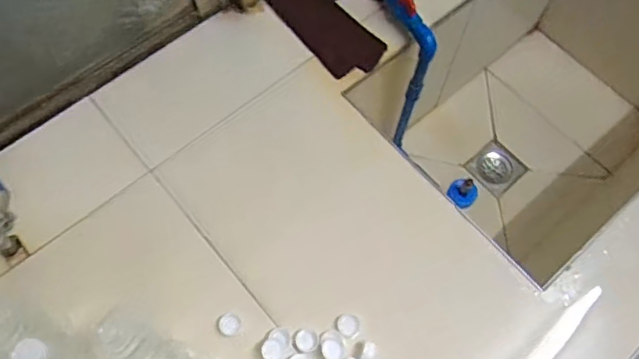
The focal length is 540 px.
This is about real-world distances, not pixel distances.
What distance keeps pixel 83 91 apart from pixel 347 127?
39.7cm

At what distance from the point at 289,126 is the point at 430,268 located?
305 mm

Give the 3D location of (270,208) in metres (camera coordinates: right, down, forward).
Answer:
(-0.079, 0.047, 0.873)

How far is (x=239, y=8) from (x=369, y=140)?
12.13 inches

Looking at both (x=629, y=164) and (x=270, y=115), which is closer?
(x=270, y=115)

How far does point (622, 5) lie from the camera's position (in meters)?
1.18

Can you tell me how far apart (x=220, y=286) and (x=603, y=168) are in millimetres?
933

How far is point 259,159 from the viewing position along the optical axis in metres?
0.86

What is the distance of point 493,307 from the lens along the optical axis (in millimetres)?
743

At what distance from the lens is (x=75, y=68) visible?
2.524 ft

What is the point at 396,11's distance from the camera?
0.85m

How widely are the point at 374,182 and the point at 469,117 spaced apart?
52.5 centimetres

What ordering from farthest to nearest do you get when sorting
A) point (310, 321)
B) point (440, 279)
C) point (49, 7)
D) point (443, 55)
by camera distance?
point (443, 55), point (310, 321), point (440, 279), point (49, 7)

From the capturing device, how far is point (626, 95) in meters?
1.30

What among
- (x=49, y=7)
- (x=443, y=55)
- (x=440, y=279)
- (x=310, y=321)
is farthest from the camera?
(x=443, y=55)

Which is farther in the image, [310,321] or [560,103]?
[560,103]

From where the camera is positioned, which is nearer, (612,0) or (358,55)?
(358,55)

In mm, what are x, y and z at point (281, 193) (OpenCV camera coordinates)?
(-61, 22, 869)

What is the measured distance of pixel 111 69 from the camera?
816mm

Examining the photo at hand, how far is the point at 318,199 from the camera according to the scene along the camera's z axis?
0.86 m

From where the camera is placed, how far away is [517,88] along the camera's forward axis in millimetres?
1264

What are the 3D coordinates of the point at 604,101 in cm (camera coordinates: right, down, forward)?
(63.6, -17.5, 120.4)

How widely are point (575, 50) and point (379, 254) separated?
35.64 inches
